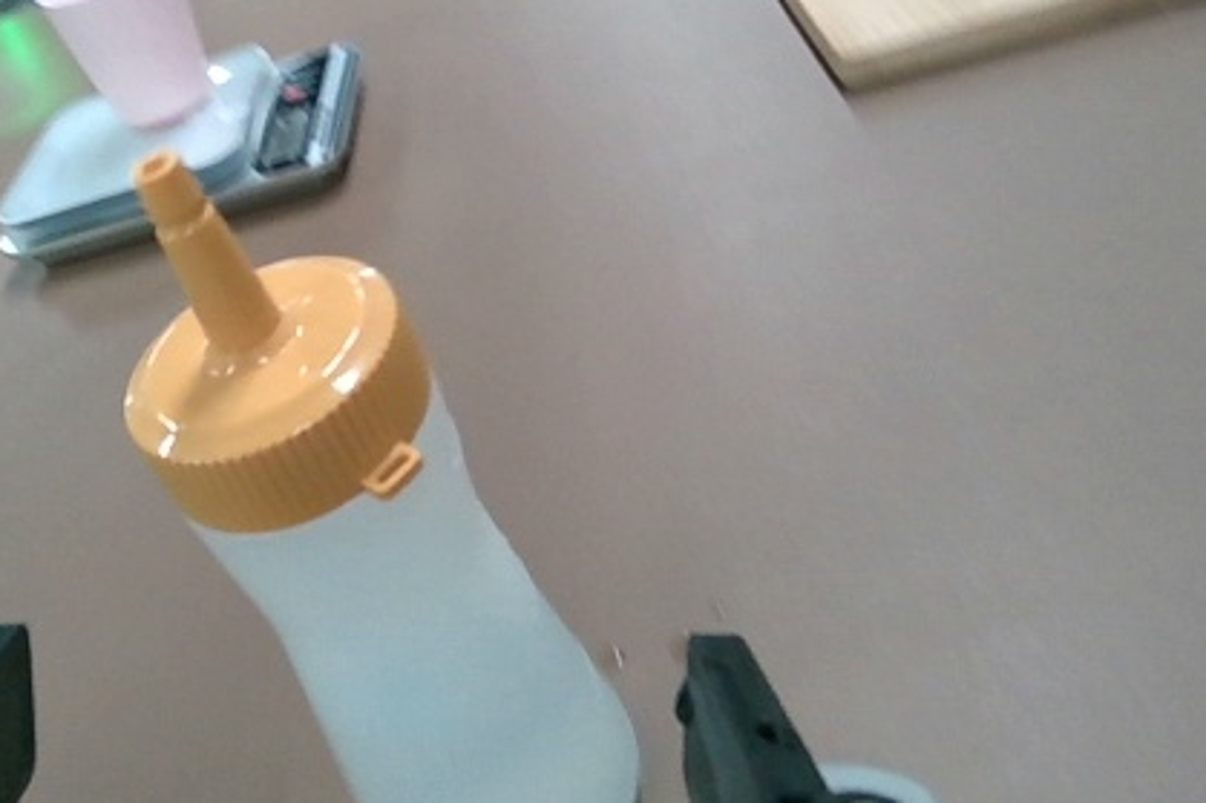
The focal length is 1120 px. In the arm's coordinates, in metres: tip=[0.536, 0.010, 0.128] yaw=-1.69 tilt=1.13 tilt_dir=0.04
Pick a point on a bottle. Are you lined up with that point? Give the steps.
Bottle: pixel (292, 418)
Where the gripper would land, going straight down: below the picture
Offset right in the picture ≈ -0.004 m
Offset up in the picture ≈ 0.029 m
Picture right, in the arm's axes = (cos(yaw), sin(yaw)) = (cos(-1.69), sin(-1.69)) = (-0.119, -0.993)
Picture up, in the arm's axes = (-sin(yaw), cos(yaw)) = (0.993, -0.119)
Move = offset right × picture right + offset up × picture up = -0.004 × (-0.119, -0.993) + 0.029 × (0.993, -0.119) = (0.029, 0.001) m
Goal = tip + move = (0.536, 0.010) + (0.029, 0.001) = (0.565, 0.011) m
Length of the move = √(0.029² + 0.001²) = 0.029 m
Lined up (within 0.02 m)? 0.029 ≥ 0.02, so no
